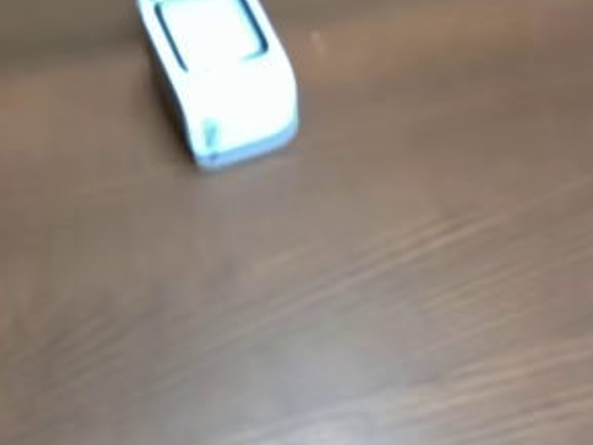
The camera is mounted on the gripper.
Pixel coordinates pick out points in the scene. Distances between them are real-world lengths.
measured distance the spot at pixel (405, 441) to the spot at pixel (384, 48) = 36 cm
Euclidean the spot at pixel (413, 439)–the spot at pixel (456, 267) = 13 cm
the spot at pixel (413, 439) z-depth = 40 cm
